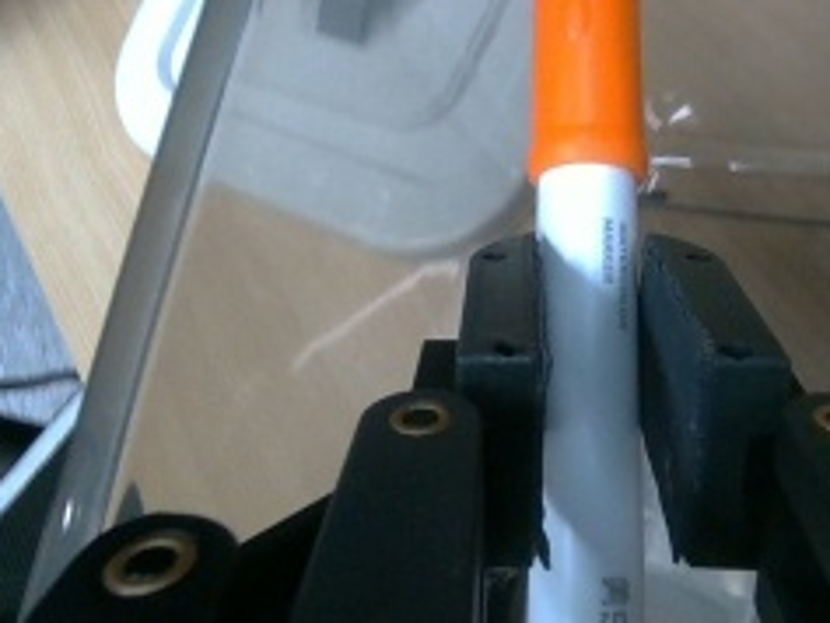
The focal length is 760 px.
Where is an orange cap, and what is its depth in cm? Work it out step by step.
Location: (586, 43)
Edge pixels: (534, 36), (639, 36)
Size in the image = 639 - 534 = 105 px
Real size ≈ 1.4 cm
Depth = focal length · real size / size in the image = 760 · 1.4 / 105 = 10.1 cm
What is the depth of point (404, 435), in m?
0.069
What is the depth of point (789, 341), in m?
0.199
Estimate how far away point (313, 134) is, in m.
0.250
